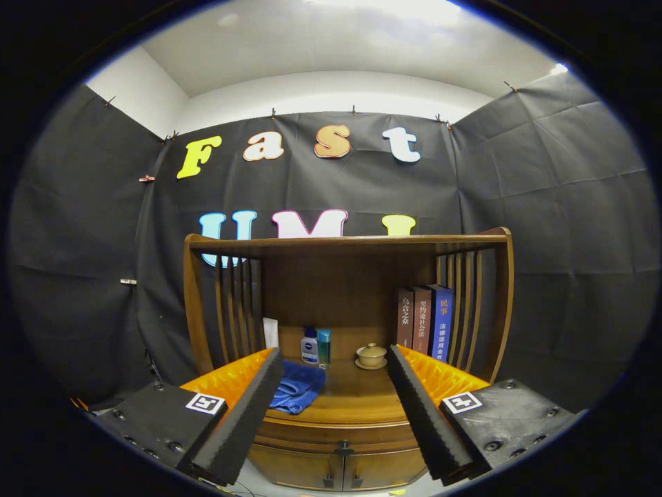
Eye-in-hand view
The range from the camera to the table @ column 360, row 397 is 39 cm.
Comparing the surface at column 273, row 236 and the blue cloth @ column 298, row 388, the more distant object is the surface at column 273, row 236.
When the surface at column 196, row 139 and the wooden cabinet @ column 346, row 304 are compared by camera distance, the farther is the surface at column 196, row 139.
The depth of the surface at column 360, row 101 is 119 cm.
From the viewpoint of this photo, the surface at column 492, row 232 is 33 cm away.
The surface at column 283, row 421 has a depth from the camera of 29 cm.
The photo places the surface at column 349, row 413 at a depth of 33 cm.
